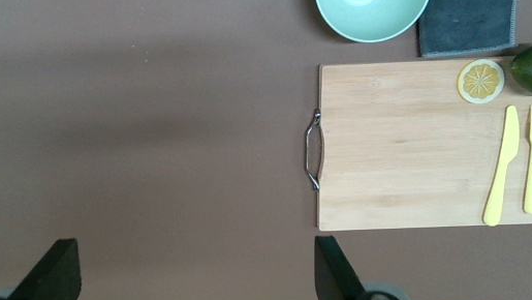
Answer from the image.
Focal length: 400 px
The camera sees the cutting board at (409, 158) at a depth of 0.54m.
The lemon slice is roughly 0.06m across.
